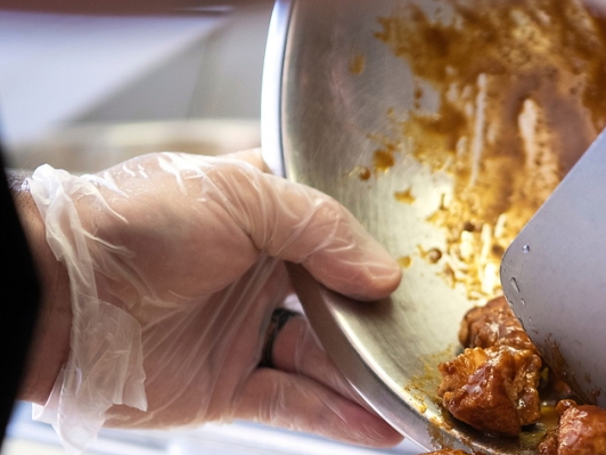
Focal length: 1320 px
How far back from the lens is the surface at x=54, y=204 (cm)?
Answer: Approximately 44.3 cm
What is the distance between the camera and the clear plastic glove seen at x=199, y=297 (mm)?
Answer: Approximately 492 mm
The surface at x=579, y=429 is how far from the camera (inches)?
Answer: Approximately 16.4 in
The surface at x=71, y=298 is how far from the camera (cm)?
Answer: Approximately 45.5 cm
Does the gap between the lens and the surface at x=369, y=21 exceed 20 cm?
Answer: Yes
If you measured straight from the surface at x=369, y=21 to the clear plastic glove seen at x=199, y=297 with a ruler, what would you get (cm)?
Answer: Approximately 12.2 cm
